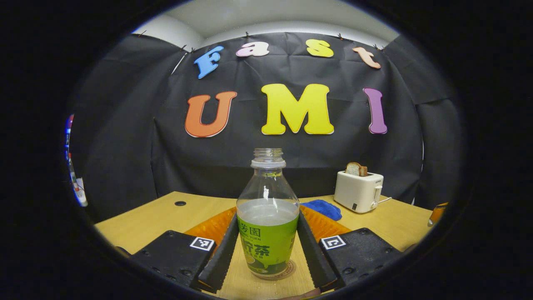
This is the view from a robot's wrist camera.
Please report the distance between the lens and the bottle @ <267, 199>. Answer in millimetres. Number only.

99

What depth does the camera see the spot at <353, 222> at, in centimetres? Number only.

29.3

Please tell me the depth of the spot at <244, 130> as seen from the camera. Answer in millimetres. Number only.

564

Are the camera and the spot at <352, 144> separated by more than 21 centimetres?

Yes

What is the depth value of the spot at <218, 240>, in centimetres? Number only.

7.0

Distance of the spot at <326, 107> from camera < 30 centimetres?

No

